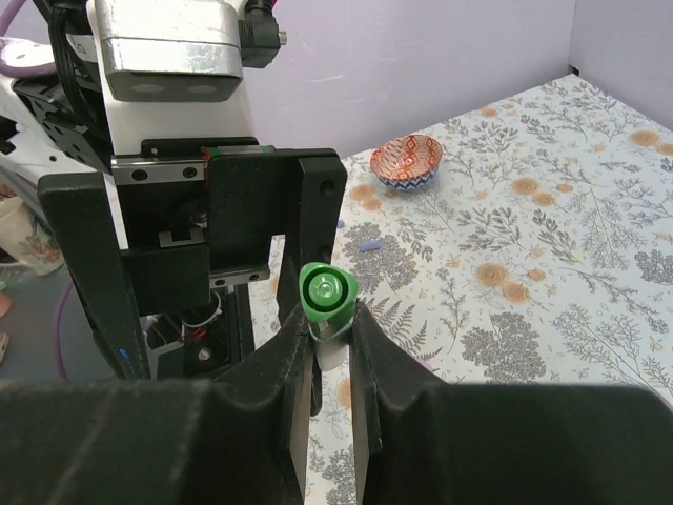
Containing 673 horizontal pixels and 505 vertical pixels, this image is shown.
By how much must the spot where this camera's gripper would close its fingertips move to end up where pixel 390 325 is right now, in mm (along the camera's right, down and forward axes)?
(71, 70, 389)

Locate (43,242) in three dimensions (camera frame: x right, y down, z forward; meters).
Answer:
(-0.570, -0.028, 0.794)

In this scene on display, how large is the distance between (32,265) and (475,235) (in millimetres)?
831

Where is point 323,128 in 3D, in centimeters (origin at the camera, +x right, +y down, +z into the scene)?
(-2.6, -24.8, 80.0)

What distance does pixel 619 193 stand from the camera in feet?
1.91

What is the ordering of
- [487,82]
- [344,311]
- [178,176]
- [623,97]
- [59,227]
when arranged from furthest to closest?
[487,82]
[623,97]
[178,176]
[59,227]
[344,311]

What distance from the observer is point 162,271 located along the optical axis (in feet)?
0.64

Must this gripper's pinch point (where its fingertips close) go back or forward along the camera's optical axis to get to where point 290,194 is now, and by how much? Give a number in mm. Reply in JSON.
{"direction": "forward", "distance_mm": 45}

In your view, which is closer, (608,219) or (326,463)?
(326,463)

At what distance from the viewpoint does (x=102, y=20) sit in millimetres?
120

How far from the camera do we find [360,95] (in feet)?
2.53

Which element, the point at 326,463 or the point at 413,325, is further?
the point at 413,325

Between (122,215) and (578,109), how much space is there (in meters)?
0.79

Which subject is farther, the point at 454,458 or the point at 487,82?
the point at 487,82

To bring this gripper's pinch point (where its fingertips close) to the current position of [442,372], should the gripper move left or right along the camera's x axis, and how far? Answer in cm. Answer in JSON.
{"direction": "right", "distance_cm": 12.4}

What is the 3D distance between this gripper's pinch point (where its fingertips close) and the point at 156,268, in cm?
9.5

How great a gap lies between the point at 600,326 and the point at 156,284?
474 millimetres

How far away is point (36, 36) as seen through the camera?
1.907ft

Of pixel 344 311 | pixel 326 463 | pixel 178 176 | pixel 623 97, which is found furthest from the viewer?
pixel 623 97

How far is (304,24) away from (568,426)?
75.1 centimetres

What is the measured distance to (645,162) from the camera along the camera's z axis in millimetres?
605

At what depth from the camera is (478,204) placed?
638 mm

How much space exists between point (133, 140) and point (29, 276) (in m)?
0.88

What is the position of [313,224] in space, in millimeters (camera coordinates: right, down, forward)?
(-11, -15, 192)

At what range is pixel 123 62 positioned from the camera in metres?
0.12

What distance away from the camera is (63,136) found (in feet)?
0.86

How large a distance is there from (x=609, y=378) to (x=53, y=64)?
562mm
